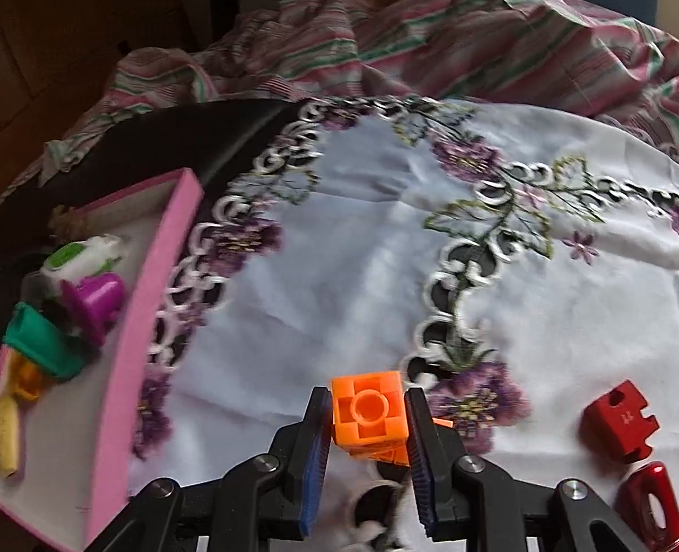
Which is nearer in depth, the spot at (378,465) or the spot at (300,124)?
the spot at (378,465)

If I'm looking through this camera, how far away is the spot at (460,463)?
roughly 2.8 inches

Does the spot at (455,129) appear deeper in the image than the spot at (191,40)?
nope

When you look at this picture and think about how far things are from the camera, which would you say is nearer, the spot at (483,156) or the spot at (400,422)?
the spot at (400,422)

